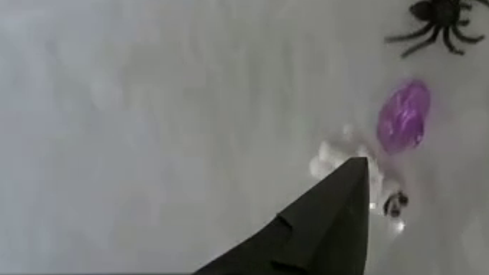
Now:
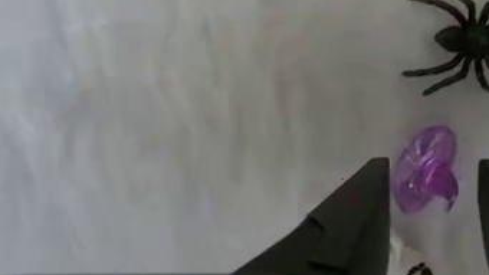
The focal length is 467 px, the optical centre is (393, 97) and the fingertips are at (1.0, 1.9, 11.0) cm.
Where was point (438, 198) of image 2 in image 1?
[413, 141]
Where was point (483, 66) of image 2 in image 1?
[450, 33]
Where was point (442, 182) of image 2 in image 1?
[417, 128]
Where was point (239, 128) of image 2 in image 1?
[254, 83]
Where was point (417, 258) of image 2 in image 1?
[396, 187]
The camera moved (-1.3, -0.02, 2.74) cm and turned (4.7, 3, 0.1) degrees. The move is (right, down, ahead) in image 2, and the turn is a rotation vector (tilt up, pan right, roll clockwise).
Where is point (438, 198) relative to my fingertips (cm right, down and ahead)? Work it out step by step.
In image 1: (413, 141)
Lens distortion: small
Corrected for the turn = (413, 141) rotated by (-4.7, -3, -0.1) degrees = (389, 180)
Disparity in x = 389 - 438 = -49 px
Pixels from centre = 389 - 393 = -4 px
Depth = (focal length * move right - pixels from centre * move ahead) / disparity = (467 * (-1.3) - (-4) * 2.74) / (-49) = (-607.1 - (-10.96)) / (-49) = -596.14 / (-49) = 12.2 cm
Right of the camera = (x - centre x) * depth / focal length = (438 - 393) * 12.2 / 467 = 1.2 cm
Down from the camera = (y - centre y) * depth / focal length = (198 - 97) * 12.2 / 467 = 2.6 cm
Offset = (right, down, depth) - fingertips = (1.2, 2.6, 12.2) - (1.0, 1.9, 11.0) = (0.2, 0.7, 1.2) cm
Would closing now pinch that exact spot? maybe
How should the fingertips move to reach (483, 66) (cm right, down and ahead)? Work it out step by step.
In image 1: (450, 33)
Lens distortion: small
Corrected for the turn = (450, 33) rotated by (-4.7, -3, -0.1) degrees = (425, 72)
Disparity in x = 425 - 483 = -58 px
Pixels from centre = 425 - 393 = 32 px
Depth = (focal length * move right - pixels from centre * move ahead) / disparity = (467 * (-1.3) - 32 * 2.74) / (-58) = (-607.1 - 87.68) / (-58) = -694.78 / (-58) = 12.0 cm
Right of the camera = (x - centre x) * depth / focal length = (483 - 393) * 12.0 / 467 = 2.3 cm
Down from the camera = (y - centre y) * depth / focal length = (66 - 97) * 12.0 / 467 = -0.8 cm
Offset = (right, down, depth) - fingertips = (2.3, -0.8, 12.0) - (1.0, 1.9, 11.0) = (1.3, -2.7, 1.0) cm
Would closing now pinch that exact spot? no
